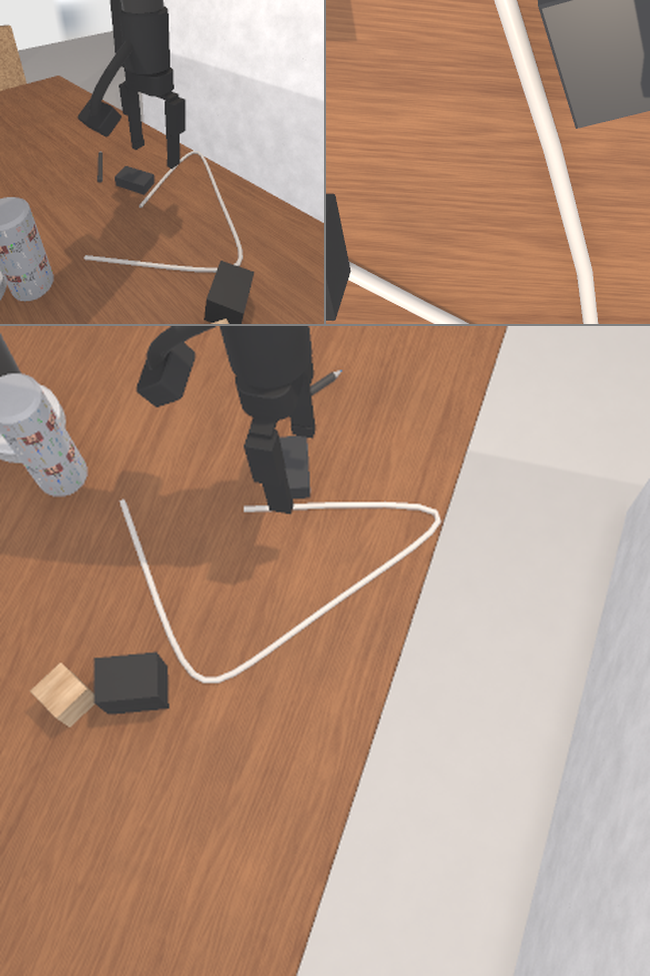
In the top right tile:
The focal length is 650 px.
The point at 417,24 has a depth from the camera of 186mm.
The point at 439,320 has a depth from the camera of 253mm.
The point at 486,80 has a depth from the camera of 195mm.
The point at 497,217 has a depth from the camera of 227mm.
